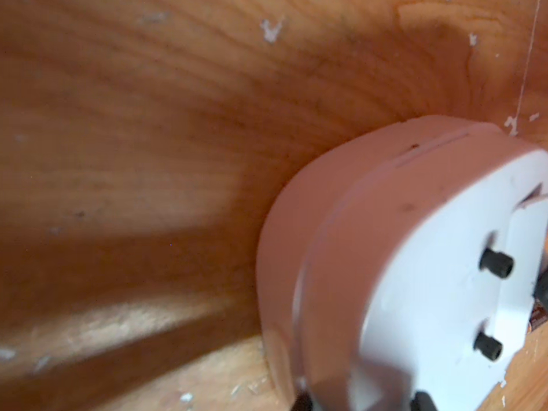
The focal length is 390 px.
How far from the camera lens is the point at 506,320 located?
4.72 inches

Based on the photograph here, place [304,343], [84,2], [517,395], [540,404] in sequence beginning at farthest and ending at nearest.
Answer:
[540,404]
[517,395]
[304,343]
[84,2]

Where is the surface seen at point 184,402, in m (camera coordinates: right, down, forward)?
(-0.020, 0.045, 0.105)

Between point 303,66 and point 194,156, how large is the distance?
0.103 feet

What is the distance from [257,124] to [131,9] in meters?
0.031

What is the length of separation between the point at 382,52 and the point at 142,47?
60 millimetres

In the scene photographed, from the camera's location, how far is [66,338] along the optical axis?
0.084m

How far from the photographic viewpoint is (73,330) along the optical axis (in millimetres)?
85

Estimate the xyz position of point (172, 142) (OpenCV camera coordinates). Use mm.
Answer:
(-18, -12, 82)

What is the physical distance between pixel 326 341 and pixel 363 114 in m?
0.057

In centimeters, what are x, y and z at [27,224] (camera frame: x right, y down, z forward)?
(-3.9, 0.3, 7.5)

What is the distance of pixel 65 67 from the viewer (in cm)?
6.9

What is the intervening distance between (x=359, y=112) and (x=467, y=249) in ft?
0.146

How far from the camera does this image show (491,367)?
0.125 m

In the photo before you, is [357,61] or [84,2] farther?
[357,61]

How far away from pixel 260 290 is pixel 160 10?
0.202ft

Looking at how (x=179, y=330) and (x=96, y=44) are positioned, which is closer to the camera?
(x=96, y=44)

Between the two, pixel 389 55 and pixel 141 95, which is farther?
pixel 389 55

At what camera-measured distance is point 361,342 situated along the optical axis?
76 mm

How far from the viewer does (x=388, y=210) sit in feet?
0.264

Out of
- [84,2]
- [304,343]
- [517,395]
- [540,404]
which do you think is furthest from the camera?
[540,404]

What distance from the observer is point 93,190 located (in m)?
0.078

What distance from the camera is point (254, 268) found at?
102 mm
